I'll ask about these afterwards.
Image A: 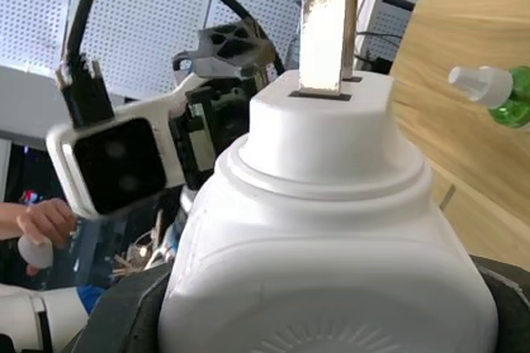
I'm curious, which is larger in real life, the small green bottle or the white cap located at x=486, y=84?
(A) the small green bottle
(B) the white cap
A
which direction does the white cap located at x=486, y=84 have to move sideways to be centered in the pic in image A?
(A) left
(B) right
A
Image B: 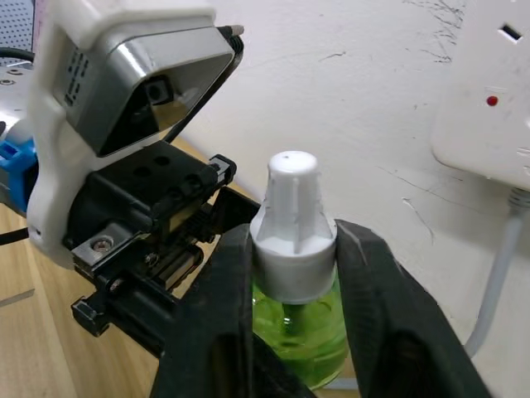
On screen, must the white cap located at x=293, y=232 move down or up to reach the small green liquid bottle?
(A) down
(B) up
A
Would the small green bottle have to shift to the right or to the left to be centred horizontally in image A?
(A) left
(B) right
A
